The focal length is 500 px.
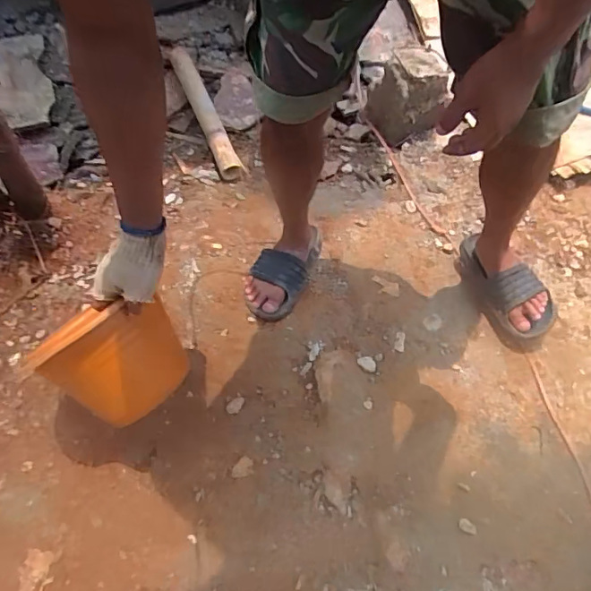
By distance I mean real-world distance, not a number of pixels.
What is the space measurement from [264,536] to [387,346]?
16.48 inches

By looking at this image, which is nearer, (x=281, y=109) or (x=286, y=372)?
(x=281, y=109)

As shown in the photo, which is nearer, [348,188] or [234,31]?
[348,188]

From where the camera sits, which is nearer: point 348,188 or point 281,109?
point 281,109

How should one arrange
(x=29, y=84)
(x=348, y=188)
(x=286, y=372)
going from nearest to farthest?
(x=286, y=372)
(x=348, y=188)
(x=29, y=84)

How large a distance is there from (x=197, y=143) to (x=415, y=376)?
0.926 m

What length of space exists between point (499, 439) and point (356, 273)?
1.464ft

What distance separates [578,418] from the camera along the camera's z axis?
93.7cm

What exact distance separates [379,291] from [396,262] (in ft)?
0.343

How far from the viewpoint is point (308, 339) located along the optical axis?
984mm

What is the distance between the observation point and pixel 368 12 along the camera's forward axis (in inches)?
24.90

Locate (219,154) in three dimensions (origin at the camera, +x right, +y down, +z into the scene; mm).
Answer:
(-209, -390, 1389)

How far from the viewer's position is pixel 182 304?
1038 mm

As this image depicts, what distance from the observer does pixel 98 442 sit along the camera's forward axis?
881 millimetres

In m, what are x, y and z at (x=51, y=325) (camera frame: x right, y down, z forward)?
(-0.494, 0.061, 1.017)

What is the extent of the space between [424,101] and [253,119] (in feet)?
1.678

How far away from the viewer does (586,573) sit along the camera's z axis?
819mm

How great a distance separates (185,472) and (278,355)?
0.264 metres

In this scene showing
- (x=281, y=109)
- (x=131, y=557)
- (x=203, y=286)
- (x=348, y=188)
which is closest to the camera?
(x=281, y=109)

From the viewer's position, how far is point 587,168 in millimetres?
1275

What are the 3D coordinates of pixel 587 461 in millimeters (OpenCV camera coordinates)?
(523, 297, 898)

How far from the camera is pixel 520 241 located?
1.218 metres

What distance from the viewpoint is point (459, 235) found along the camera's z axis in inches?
48.24
